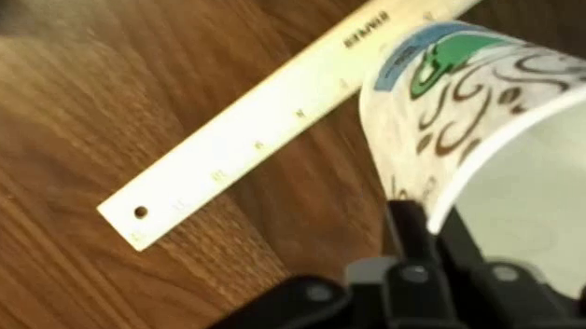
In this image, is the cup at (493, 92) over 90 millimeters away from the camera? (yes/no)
yes

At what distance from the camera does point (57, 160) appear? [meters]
approximately 0.331 meters

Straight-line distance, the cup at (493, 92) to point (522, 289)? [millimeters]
approximately 57 millimeters

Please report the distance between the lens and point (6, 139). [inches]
approximately 12.8 inches

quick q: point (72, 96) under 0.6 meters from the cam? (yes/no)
yes

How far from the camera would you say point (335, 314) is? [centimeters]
approximately 11.7 centimeters

